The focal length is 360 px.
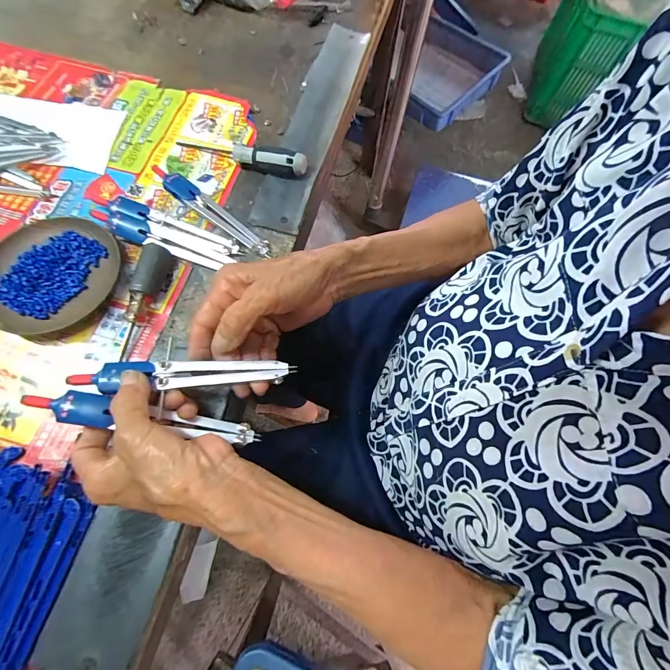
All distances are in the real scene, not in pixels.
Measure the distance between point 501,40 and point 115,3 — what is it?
5.948ft

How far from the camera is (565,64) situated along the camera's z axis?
4.209ft

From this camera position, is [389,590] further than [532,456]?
Yes

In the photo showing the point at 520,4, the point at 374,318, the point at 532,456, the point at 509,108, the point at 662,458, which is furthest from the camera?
the point at 520,4

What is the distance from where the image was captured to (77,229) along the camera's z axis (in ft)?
1.095

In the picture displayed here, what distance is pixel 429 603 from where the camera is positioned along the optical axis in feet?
0.648

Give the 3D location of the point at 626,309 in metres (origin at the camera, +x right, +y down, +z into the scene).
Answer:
(0.115, -0.010, 0.140)

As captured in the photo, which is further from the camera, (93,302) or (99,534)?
(93,302)

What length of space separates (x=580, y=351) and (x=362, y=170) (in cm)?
120.3

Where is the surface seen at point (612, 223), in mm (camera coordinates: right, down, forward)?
(121, -49, 156)

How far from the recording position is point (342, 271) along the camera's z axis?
0.881ft

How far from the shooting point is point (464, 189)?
3.729 ft

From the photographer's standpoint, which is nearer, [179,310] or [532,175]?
[532,175]

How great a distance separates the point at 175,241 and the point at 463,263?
0.898 feet

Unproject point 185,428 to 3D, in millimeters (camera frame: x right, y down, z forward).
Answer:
(-107, 67, 253)

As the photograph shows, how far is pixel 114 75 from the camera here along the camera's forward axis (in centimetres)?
43.5

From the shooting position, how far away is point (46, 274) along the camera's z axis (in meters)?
0.319

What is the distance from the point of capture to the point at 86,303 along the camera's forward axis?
12.20 inches

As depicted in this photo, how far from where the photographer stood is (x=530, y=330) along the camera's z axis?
0.194m

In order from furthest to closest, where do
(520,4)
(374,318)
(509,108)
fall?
(520,4), (509,108), (374,318)

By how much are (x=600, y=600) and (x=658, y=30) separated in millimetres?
271

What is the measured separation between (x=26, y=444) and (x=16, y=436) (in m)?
0.011

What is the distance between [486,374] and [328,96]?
15.36 inches
